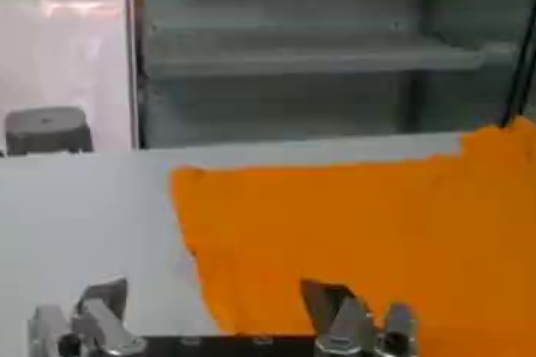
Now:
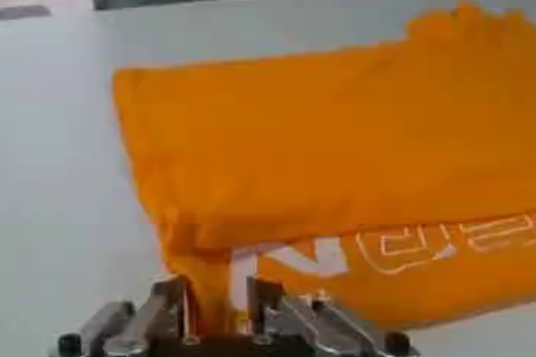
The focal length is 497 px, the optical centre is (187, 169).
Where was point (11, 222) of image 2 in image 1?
out of view
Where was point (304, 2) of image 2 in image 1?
[402, 150]
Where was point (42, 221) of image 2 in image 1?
out of view
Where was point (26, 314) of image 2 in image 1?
out of view
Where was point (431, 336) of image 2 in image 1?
out of view
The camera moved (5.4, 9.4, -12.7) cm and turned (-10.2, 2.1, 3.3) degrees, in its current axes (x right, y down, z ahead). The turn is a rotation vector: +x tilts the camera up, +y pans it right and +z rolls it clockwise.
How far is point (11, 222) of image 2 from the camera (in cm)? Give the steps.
Same point in image 1: out of view, so can't triangulate
Estimated depth: about 30.4 cm
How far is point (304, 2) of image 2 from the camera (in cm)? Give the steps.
Same point in image 1: (402, 150)
Lens distortion: small
Without the rotation = (402, 150) rotated by (10.2, -2.1, -3.3) degrees = (382, 49)
Disparity in x = 382 - 304 = 78 px
Pixels from centre = 382 - 187 = 195 px
Depth = (focal length * move right - pixels from centre * move ahead) / disparity = (497 * 5.4 - 195 * (-12.7)) / 78 = (2683.8 - (-2476.5)) / 78 = 5160.3 / 78 = 66.2 cm
